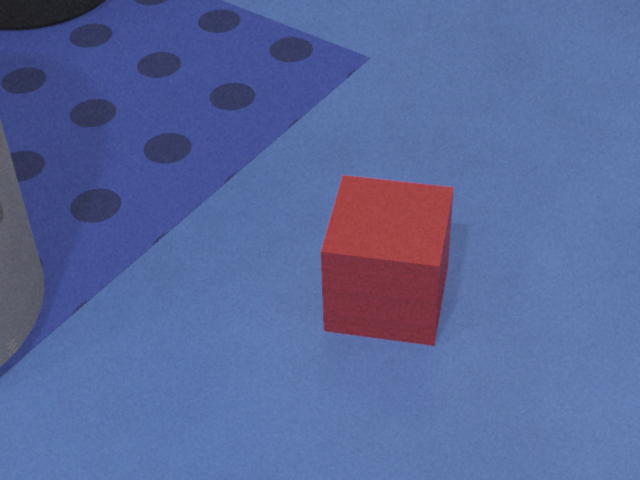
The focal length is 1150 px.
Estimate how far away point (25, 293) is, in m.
0.310
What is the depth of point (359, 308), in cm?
31.2
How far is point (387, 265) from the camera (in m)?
0.299
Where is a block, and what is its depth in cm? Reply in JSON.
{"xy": [386, 259], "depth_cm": 29.7}
